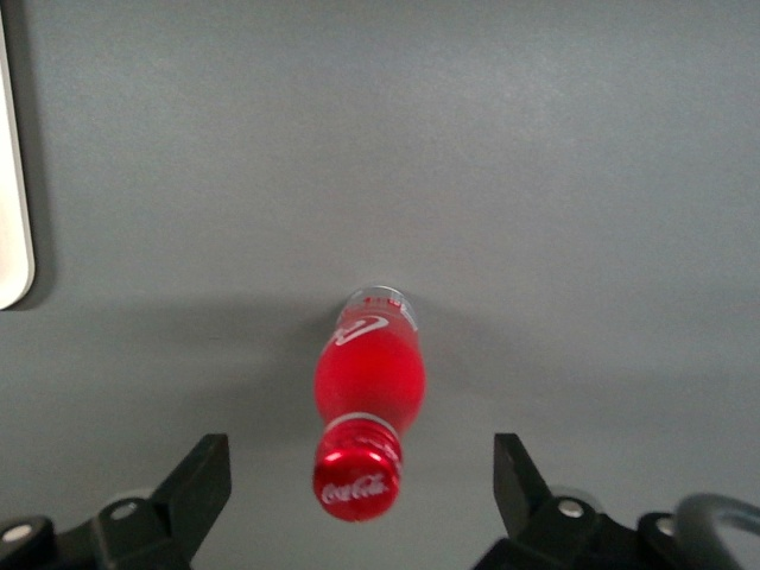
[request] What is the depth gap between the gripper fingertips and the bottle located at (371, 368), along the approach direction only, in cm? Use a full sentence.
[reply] Ignoring sideways offset, the bottle located at (371, 368) is ahead of the fingertips along the gripper's pointing direction by 2.6 cm.
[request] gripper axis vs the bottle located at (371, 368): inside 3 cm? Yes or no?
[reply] Yes.
